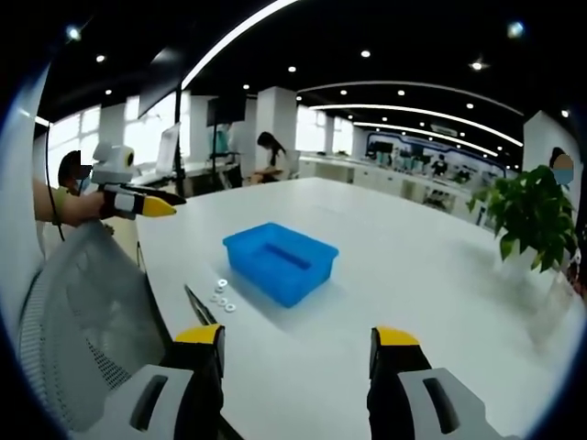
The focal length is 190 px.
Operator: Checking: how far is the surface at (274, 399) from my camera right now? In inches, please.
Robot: 5.5 in.
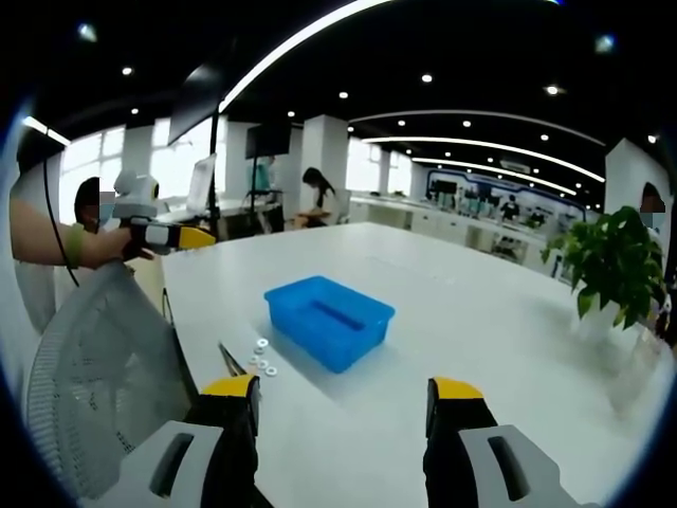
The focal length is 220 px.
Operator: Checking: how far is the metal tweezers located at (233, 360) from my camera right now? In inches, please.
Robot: 10.2 in.
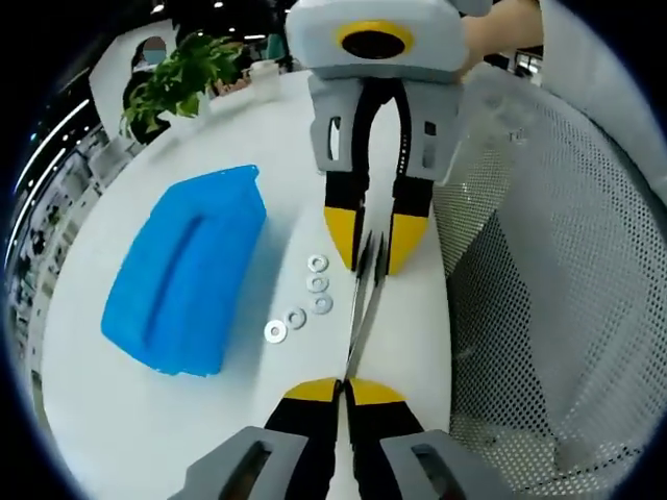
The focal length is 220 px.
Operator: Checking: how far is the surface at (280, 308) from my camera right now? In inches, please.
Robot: 5.9 in.
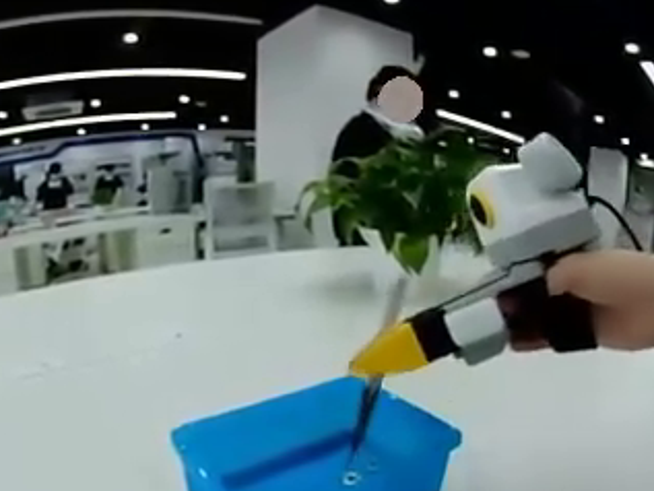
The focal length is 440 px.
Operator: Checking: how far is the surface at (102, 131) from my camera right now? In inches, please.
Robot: 177.6 in.
